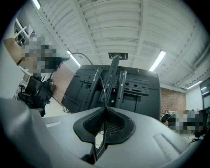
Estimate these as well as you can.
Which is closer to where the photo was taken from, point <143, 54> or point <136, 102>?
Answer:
Point <136, 102>, it seems.
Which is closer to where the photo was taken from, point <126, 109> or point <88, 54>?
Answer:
Point <126, 109>, it seems.
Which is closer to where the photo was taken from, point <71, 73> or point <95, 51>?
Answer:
Point <95, 51>, it seems.
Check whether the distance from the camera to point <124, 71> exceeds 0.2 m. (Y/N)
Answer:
Y
